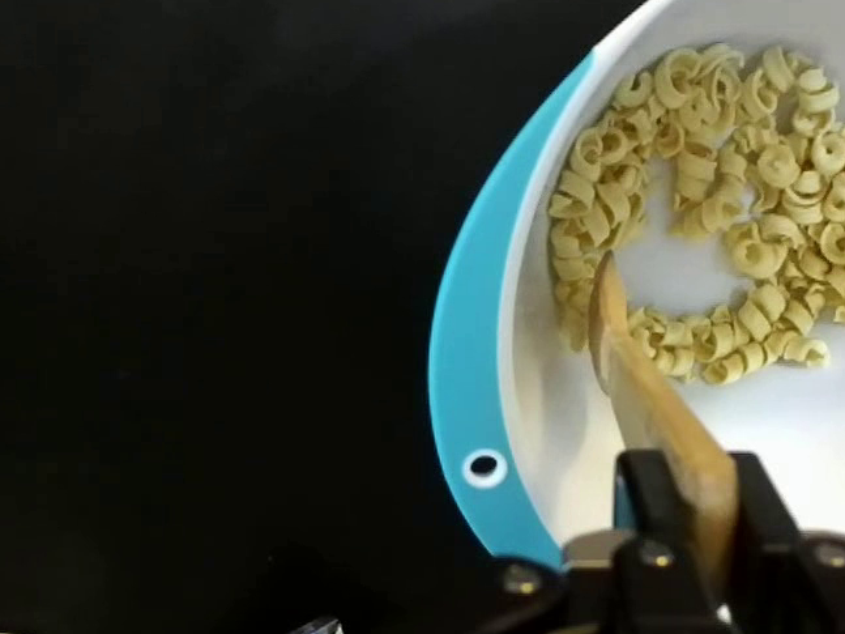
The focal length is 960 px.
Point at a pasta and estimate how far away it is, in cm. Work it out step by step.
Position in the image: (805, 194)
Endpoints: (727, 44), (740, 380)
Apparent size = sqrt((740 - 727)^2 + (380 - 44)^2) = 336 px
Actual size: about 15.9 cm
Depth = focal length * actual size / apparent size = 960 * 15.9 / 336 = 45.4 cm
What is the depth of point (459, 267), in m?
0.298
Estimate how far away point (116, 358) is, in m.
0.430
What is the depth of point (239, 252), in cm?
42.7
